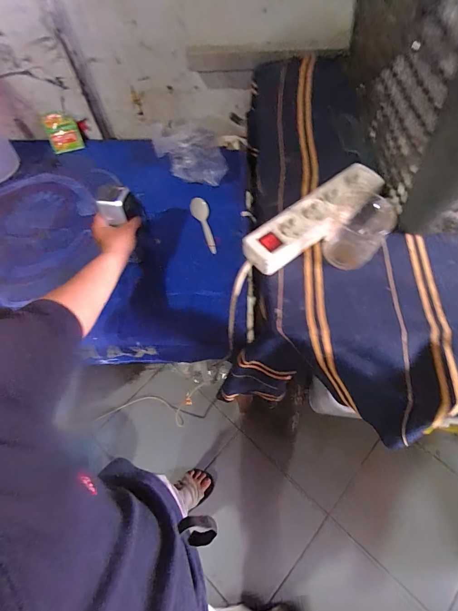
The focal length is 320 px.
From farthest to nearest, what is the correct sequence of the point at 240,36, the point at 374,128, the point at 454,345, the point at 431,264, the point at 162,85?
the point at 162,85
the point at 240,36
the point at 374,128
the point at 431,264
the point at 454,345

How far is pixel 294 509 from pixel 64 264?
1185 mm

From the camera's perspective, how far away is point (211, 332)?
0.60 metres

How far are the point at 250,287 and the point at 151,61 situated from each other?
0.57 metres

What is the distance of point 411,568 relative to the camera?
1058 millimetres

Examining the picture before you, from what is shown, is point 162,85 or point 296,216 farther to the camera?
point 162,85

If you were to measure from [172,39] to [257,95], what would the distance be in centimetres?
21.3

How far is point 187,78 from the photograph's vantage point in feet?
2.46

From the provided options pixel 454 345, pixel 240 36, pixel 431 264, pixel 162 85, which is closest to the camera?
pixel 454 345

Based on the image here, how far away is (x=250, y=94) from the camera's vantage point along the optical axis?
77.3 cm

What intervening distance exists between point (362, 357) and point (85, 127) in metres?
0.83

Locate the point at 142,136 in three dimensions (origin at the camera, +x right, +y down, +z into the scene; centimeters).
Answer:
(-22.9, -44.8, 85.6)

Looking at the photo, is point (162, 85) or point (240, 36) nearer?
point (240, 36)

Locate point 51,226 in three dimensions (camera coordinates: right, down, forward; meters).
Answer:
(-0.398, -0.176, 0.722)

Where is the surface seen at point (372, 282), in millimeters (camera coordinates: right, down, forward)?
(199, -32, 448)

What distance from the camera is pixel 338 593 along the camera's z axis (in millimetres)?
1047

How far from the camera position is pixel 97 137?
2.762ft

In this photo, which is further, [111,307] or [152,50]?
[152,50]

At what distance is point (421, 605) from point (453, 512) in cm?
30.5

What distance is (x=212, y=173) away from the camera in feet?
2.39

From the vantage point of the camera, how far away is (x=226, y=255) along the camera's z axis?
67.7cm

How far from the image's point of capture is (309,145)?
60.2 cm

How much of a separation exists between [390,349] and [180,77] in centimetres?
74.8
